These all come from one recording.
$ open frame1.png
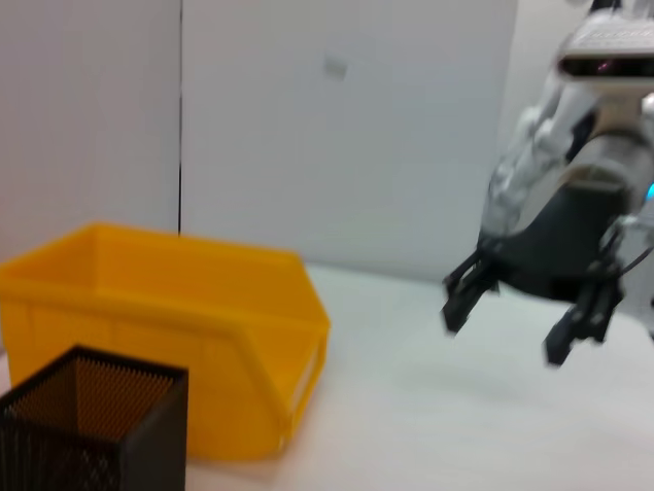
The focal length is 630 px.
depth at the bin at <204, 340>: 15.9 inches
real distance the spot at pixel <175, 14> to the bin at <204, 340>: 20.0 inches
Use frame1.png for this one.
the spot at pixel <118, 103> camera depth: 26.8 inches
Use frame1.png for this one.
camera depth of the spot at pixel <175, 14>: 30.1 inches
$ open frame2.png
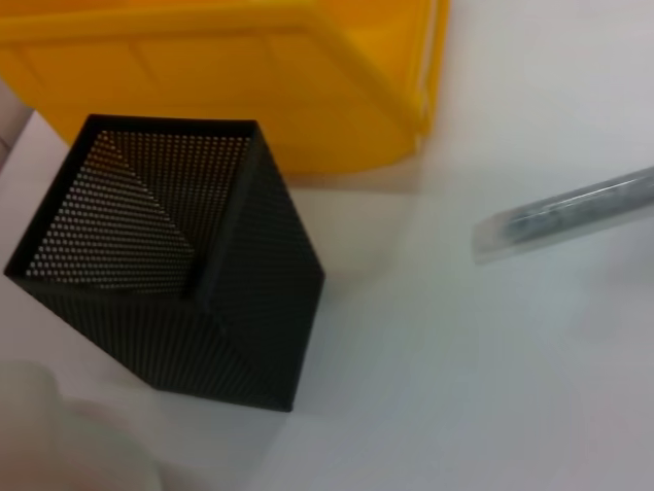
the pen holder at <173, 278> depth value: 11.8 inches
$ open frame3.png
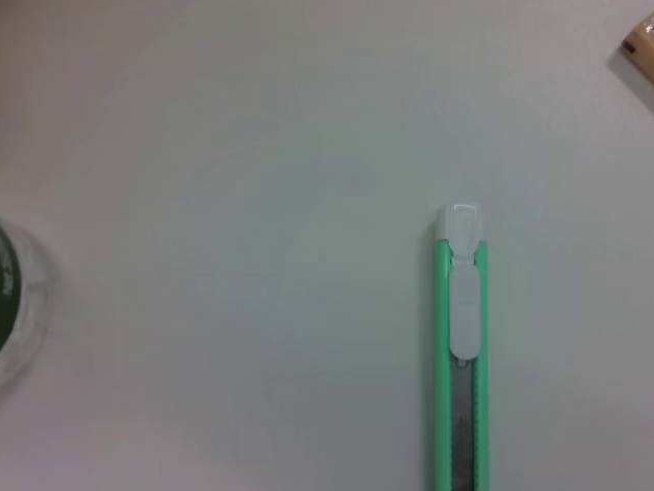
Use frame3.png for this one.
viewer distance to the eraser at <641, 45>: 8.4 inches
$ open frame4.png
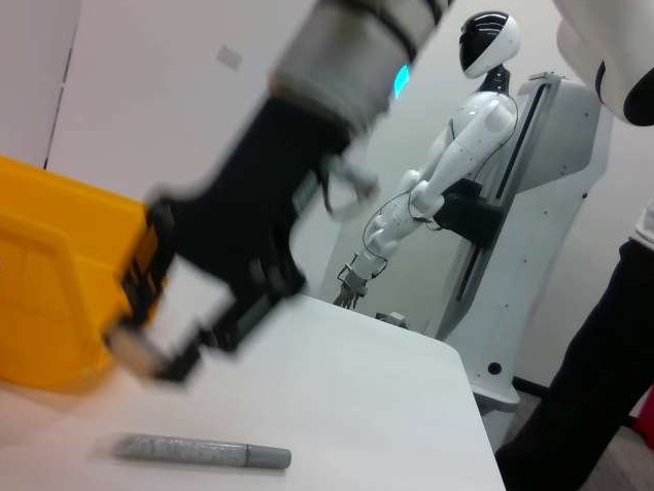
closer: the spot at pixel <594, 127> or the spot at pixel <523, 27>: the spot at pixel <594, 127>
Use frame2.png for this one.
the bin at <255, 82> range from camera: 11.2 inches
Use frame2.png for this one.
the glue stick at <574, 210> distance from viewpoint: 11.4 inches
